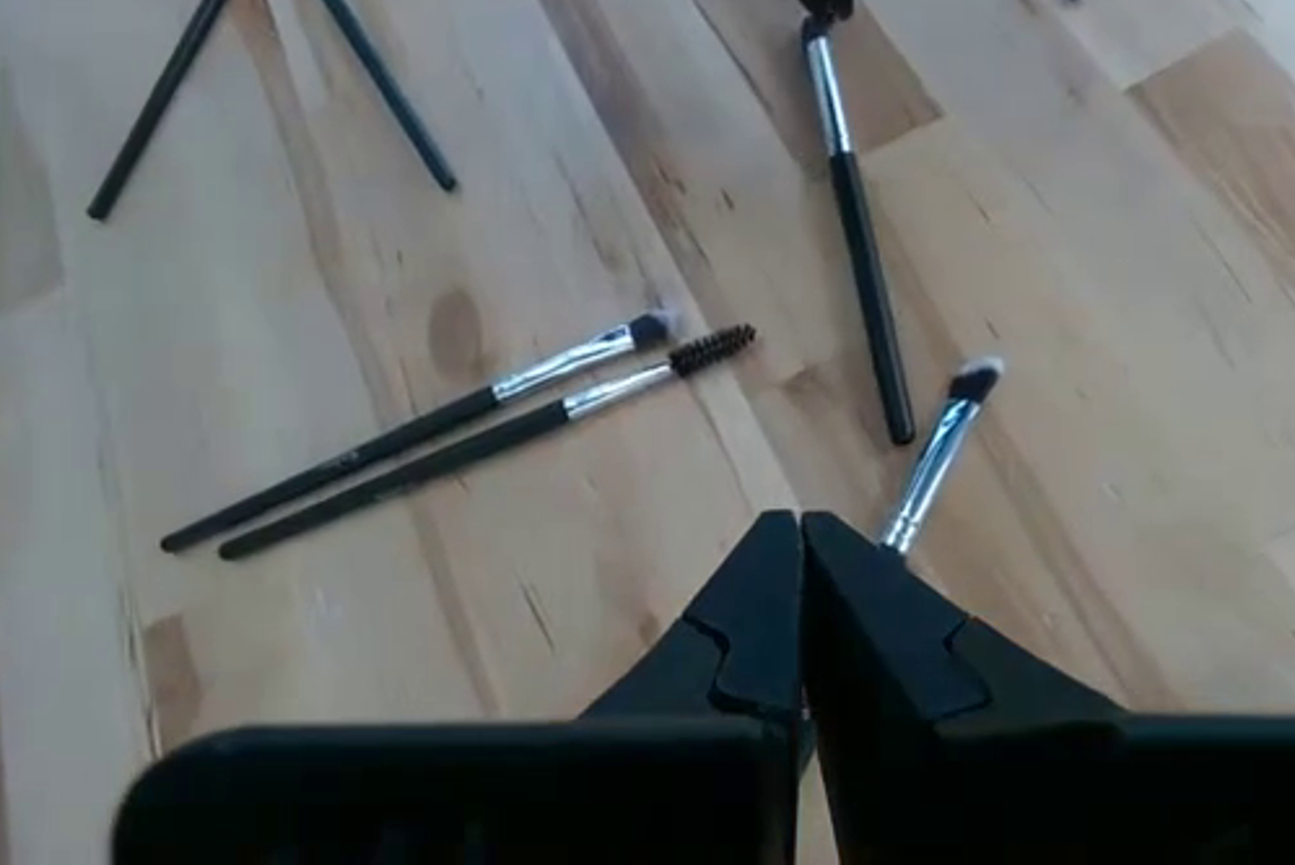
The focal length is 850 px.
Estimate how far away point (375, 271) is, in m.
0.256
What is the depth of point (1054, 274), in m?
0.218
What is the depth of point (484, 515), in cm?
22.3
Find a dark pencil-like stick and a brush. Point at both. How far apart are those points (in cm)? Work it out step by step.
Dark pencil-like stick: at (341, 11), depth ≈ 29.2 cm
Brush: at (717, 346), depth ≈ 22.6 cm
Gap in the image plane ≈ 17.9 cm
Depth gap = 29.2 − 22.6 = 6.6 cm
Distance = √(gap in the image plane² + depth gap²) = √(17.9² + 6.6²) = 19.1 cm
